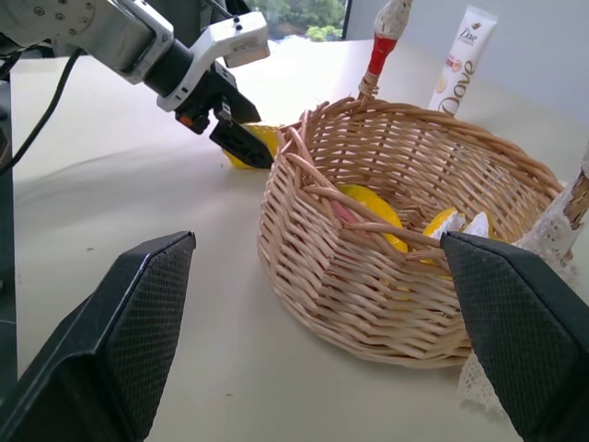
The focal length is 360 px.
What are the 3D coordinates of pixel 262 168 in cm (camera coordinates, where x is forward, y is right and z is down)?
(37.0, -2.9, -5.2)

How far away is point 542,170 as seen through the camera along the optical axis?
252 millimetres

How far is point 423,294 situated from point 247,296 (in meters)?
0.119

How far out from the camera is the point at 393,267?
0.174 m

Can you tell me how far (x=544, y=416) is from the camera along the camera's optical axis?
63mm

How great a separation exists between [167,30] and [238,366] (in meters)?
0.249

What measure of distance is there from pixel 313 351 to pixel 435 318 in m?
0.076

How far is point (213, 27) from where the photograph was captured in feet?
0.985

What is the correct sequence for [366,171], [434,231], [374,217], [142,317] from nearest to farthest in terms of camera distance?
[142,317], [374,217], [434,231], [366,171]

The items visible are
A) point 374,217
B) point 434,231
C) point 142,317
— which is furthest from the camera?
point 434,231

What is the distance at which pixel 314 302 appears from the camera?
0.218 meters

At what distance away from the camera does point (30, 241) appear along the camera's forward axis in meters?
0.270

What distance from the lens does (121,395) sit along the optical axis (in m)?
0.061

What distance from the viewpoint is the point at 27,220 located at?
0.284 meters

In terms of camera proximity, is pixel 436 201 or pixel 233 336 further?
pixel 436 201

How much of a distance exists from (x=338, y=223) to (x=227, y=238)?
0.440 feet

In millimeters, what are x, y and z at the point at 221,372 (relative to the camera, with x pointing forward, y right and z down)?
(208, -40, 87)

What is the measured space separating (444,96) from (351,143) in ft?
0.794

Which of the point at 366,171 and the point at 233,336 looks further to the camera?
the point at 366,171

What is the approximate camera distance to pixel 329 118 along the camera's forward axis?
283 millimetres

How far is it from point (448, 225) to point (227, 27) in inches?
9.09

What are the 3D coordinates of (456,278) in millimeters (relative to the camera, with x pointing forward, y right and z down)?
(96, 43, 15)

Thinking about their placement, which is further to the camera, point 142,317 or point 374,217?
point 374,217
